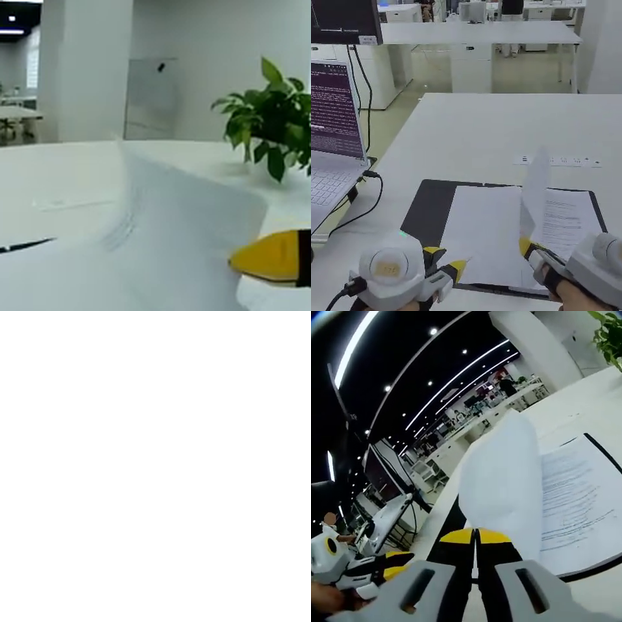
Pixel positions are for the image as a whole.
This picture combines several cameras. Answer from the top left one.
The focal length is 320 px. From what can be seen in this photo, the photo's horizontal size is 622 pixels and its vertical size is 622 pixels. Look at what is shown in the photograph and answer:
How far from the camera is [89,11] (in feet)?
9.006

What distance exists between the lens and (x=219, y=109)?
310.0 cm

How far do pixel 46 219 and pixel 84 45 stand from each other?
262.2cm

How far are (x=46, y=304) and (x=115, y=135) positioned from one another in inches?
119.16

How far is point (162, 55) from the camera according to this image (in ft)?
12.133

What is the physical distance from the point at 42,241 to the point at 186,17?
3515mm

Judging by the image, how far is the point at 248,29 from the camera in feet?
9.245

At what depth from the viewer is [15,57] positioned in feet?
21.299

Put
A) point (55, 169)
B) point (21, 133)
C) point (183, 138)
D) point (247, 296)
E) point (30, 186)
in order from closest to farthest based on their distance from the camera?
point (247, 296), point (30, 186), point (55, 169), point (183, 138), point (21, 133)

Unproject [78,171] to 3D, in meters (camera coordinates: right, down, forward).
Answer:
(-0.197, 0.038, 0.797)

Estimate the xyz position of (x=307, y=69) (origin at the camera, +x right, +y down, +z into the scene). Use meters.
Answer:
(1.288, -0.792, 2.401)

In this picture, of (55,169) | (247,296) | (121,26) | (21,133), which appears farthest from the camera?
(21,133)

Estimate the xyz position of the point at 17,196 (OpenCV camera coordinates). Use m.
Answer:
(-0.272, 0.074, 0.577)

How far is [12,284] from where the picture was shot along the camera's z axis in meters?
0.302

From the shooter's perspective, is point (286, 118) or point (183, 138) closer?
point (286, 118)

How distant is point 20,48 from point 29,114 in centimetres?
505.3

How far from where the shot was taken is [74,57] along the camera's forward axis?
2763 millimetres

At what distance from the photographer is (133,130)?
4.074m

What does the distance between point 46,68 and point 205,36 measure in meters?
1.655

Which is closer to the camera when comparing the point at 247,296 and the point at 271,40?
the point at 247,296

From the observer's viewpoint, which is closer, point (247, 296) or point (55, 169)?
point (247, 296)

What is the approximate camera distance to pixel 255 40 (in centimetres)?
277.2

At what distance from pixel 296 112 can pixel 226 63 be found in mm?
2288
